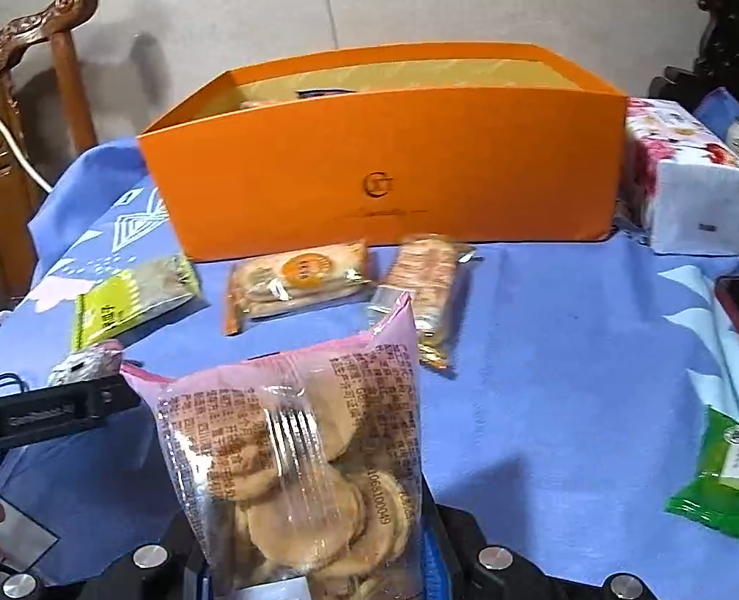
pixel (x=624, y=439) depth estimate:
18.6 centimetres
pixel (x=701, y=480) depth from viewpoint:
14.4 centimetres
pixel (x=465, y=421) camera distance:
21.0 centimetres
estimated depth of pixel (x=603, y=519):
15.9 centimetres
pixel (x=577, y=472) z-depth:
17.9 centimetres
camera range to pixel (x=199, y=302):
30.7 centimetres
